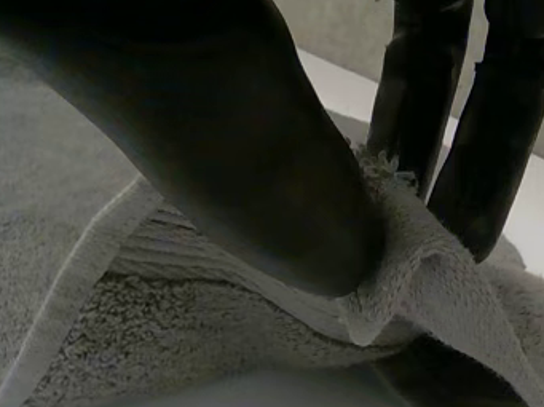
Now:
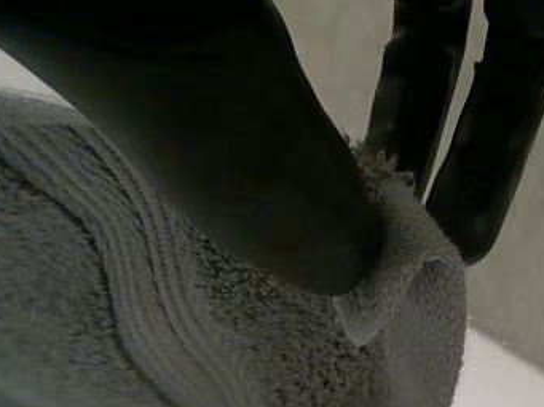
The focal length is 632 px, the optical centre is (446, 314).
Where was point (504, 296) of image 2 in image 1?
out of view
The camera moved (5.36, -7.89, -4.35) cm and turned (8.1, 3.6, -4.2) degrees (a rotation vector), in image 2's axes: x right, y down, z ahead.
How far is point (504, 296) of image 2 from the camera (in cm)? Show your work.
In image 1: out of view, so can't triangulate
Estimated depth: about 77.1 cm
